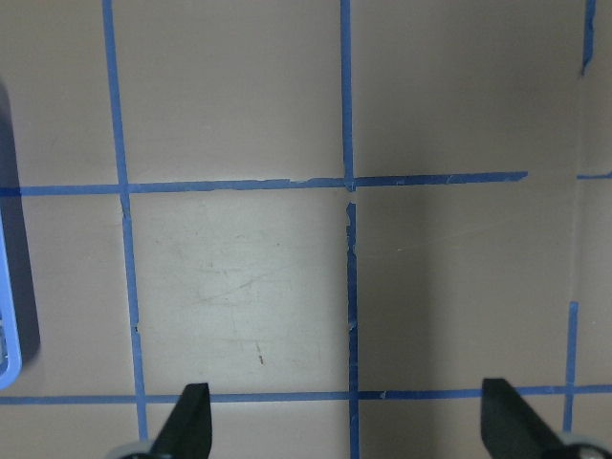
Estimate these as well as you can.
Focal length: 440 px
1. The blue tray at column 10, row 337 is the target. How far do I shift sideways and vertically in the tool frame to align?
32.9 centimeters left, then 8.8 centimeters down
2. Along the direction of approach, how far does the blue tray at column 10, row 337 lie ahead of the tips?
about 29.4 centimeters
